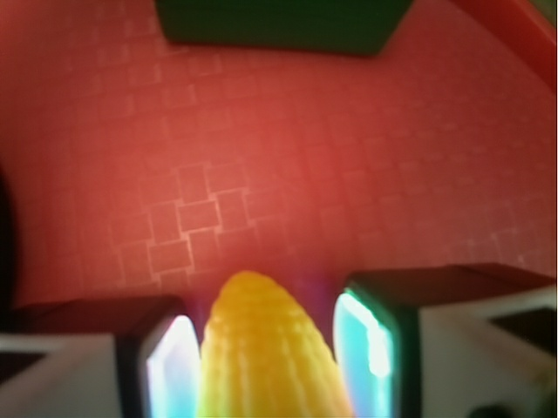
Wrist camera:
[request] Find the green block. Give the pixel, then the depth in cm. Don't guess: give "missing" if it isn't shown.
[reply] (279, 22), 7.0 cm
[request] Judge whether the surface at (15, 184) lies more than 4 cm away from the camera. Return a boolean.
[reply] True
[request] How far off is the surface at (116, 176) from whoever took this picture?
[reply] About 7.2 cm.
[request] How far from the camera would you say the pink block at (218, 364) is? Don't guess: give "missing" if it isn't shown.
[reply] missing
